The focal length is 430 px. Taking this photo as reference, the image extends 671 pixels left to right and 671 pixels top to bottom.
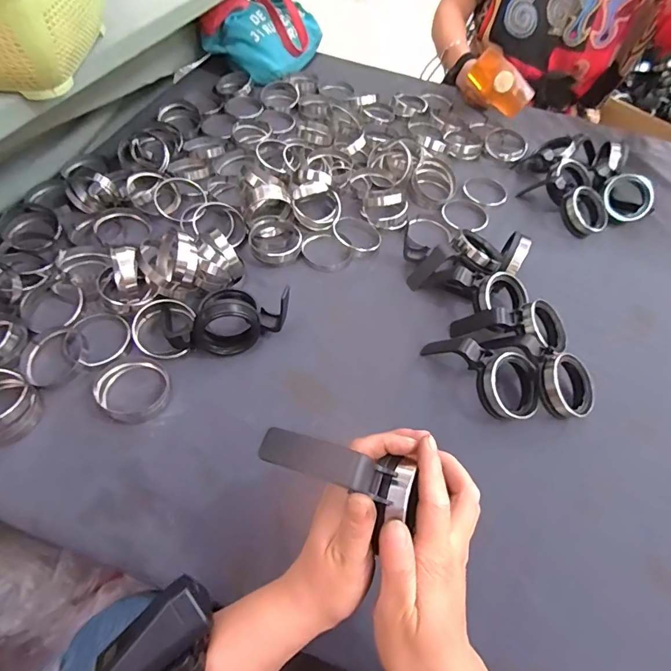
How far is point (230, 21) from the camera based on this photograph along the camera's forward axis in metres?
0.776

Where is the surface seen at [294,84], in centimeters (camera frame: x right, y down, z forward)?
(-8.0, -48.6, 82.7)

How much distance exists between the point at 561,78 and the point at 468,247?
619mm

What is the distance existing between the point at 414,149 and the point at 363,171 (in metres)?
0.100

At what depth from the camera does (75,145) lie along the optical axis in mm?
719

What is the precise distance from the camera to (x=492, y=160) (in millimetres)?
753

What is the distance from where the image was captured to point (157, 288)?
0.521 meters

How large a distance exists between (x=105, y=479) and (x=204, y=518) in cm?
10.5

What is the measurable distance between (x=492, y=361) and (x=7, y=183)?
0.720m

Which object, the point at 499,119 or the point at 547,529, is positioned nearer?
the point at 547,529

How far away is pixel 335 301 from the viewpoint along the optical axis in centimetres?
55.6

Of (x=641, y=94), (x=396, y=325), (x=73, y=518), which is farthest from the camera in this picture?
(x=641, y=94)

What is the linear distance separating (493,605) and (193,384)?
371mm

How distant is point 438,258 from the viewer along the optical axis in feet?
1.830

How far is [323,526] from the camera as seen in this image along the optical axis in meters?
0.272

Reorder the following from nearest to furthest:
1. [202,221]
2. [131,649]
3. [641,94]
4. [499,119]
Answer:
[131,649]
[202,221]
[499,119]
[641,94]

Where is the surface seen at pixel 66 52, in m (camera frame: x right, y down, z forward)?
(-0.271, -0.286, 0.432)

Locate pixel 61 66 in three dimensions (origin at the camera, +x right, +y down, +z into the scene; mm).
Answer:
(-274, -268, 426)

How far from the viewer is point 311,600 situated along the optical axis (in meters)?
0.265

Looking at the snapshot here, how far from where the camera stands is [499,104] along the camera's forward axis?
2.365ft

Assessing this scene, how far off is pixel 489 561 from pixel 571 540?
84 millimetres

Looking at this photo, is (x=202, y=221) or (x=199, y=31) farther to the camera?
(x=199, y=31)
